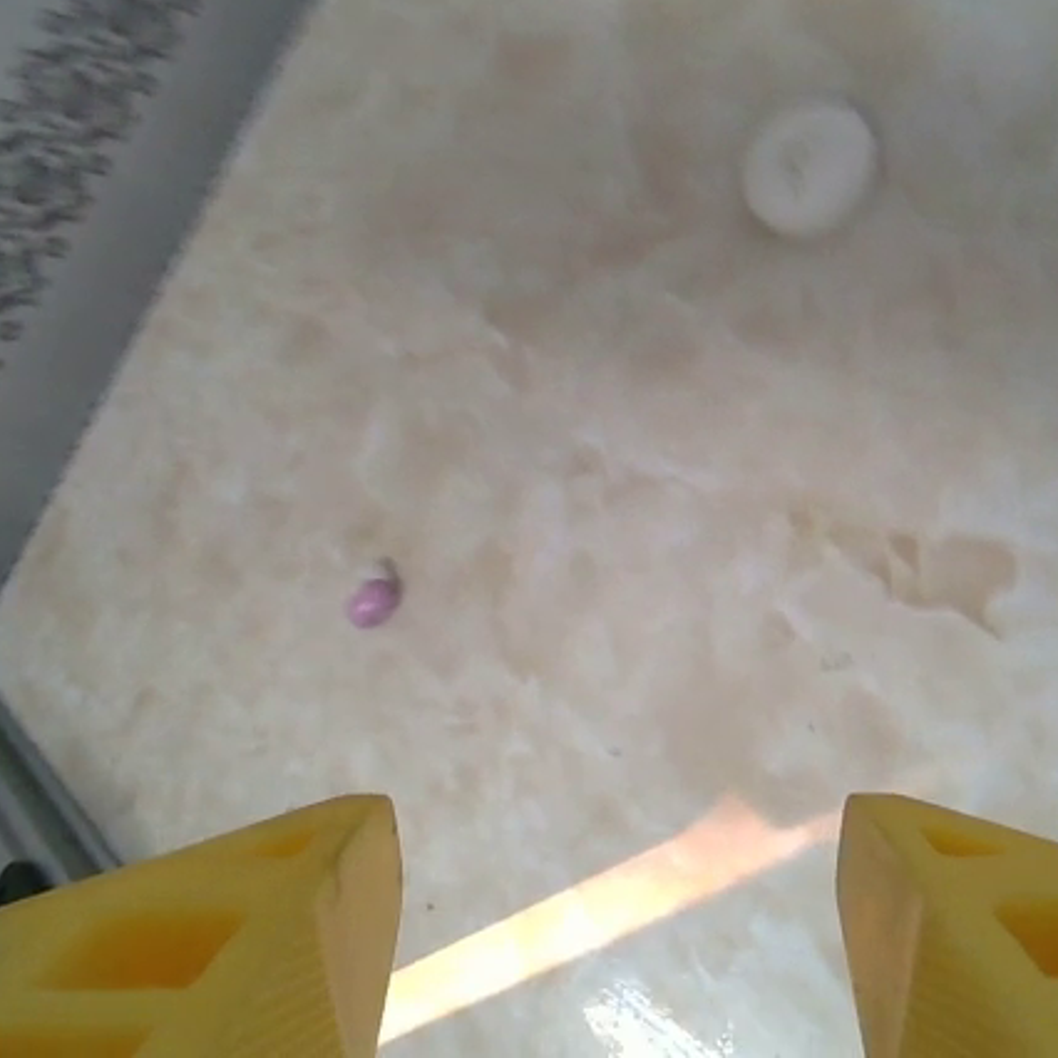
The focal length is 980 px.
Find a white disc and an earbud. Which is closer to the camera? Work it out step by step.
White disc: pixel (810, 167), depth ≈ 34.5 cm
Earbud: pixel (371, 597), depth ≈ 40.9 cm
Compare the depths: 34.5 < 40.9
Closer to the camera: white disc
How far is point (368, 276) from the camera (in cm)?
49.6
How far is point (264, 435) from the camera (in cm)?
50.2
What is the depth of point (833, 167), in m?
0.34
